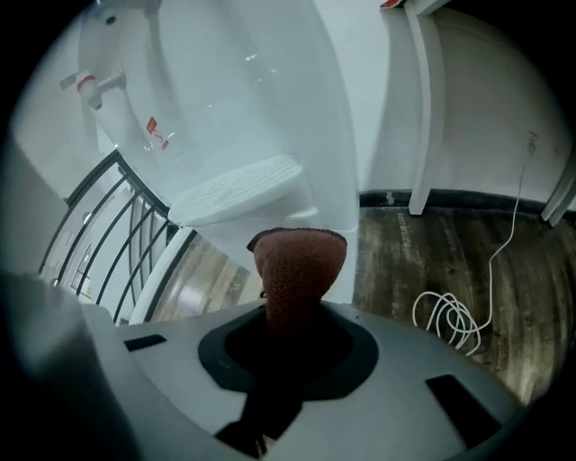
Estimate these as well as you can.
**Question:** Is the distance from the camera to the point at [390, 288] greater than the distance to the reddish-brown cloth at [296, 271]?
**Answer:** Yes.

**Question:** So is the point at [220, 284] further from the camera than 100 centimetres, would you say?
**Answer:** No.

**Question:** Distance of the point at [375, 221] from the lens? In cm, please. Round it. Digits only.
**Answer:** 51

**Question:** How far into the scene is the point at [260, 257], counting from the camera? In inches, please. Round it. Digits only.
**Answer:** 4

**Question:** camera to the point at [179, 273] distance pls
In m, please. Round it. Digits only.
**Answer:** 0.68

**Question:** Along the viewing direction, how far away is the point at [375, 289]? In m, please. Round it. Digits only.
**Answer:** 0.38

